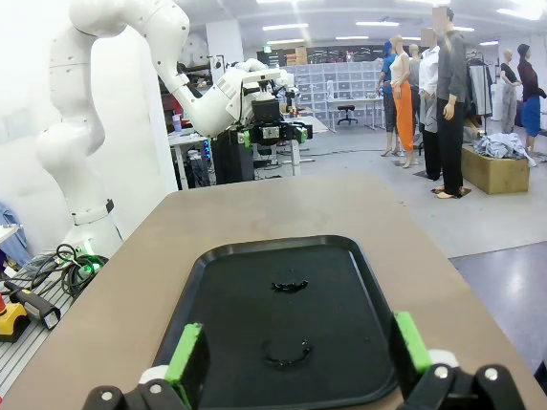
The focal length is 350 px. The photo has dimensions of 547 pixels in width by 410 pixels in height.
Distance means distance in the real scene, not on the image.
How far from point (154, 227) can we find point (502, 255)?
2.274m

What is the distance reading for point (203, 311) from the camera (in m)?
0.436

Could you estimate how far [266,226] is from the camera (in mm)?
670

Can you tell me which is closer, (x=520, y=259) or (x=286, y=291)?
(x=286, y=291)

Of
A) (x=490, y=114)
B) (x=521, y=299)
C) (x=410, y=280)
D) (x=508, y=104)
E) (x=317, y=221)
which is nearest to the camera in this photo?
(x=410, y=280)

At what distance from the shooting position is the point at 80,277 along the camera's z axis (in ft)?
2.364

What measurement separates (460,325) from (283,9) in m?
5.446

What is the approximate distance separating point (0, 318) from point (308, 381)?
0.651 m

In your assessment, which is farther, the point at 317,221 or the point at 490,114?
the point at 490,114

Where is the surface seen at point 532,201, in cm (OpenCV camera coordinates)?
(261.1, -6.5, 276.4)

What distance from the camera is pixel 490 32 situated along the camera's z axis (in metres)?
5.099

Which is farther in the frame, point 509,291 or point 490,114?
point 490,114

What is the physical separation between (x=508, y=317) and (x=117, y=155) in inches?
90.67

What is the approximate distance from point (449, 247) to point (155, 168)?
2.017m

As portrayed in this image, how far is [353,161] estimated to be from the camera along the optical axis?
4.545 m

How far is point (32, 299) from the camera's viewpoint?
24.18 inches

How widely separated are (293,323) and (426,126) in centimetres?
363.4

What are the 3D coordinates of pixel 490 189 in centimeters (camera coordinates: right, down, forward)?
(222.5, -17.5, 303.4)

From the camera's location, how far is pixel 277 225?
671 mm

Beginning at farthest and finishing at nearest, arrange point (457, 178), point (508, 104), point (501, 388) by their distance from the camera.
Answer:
1. point (508, 104)
2. point (457, 178)
3. point (501, 388)

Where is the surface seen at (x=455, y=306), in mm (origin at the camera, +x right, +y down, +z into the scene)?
(229, 126, 375)

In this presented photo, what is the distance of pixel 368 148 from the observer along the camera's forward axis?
5163 mm

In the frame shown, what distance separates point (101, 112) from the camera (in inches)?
65.16
